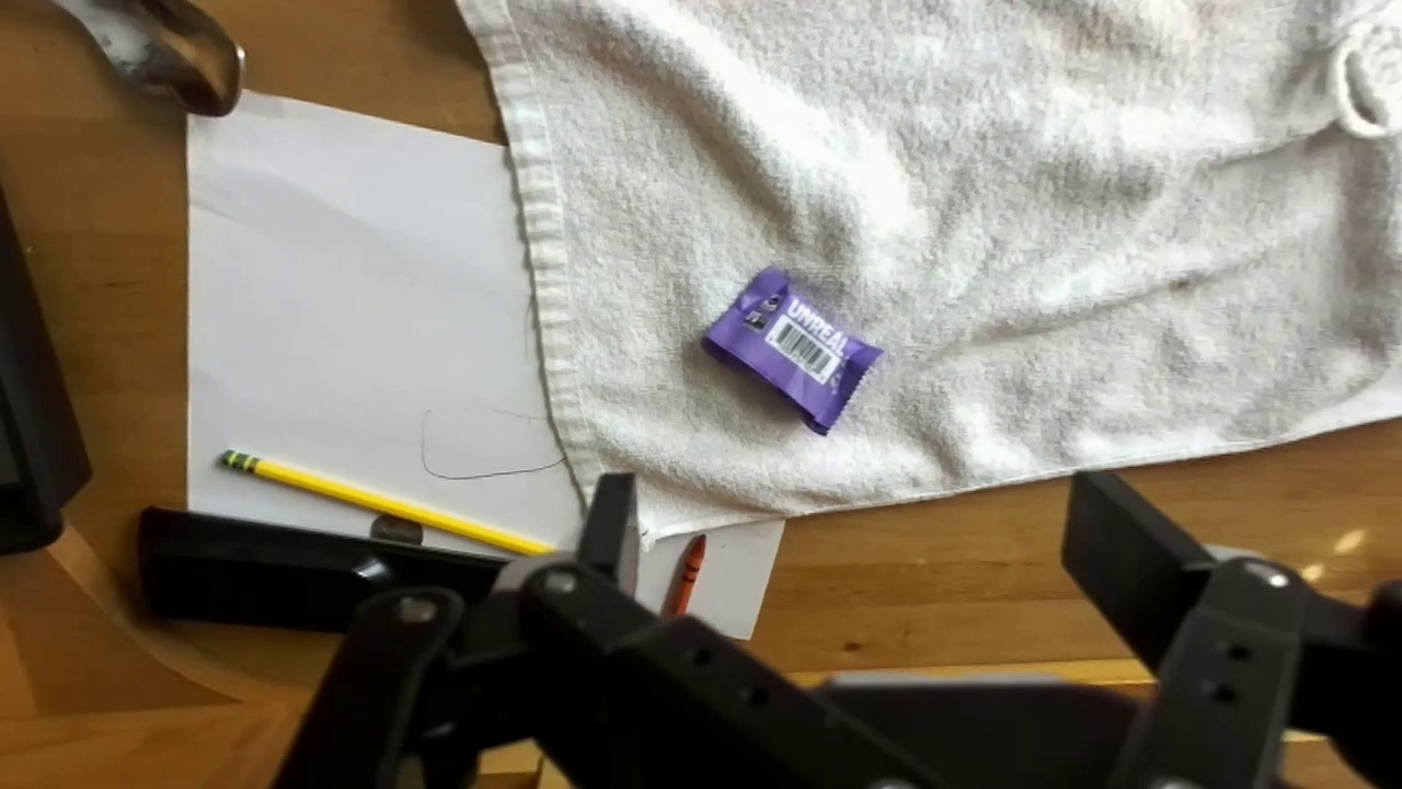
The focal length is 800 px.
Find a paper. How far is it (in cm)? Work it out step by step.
Location: (349, 273)
Edges: (384, 121), (384, 492)
Size in the image = 492 - 121 = 371 px
Actual size ≈ 16.8 cm
Depth = focal length × actual size / size in the image = 800 × 16.8 / 371 = 36.2 cm
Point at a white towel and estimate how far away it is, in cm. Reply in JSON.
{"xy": [1042, 218], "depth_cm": 35.0}
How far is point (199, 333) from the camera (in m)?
0.352
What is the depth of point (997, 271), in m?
0.357
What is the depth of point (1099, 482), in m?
0.149
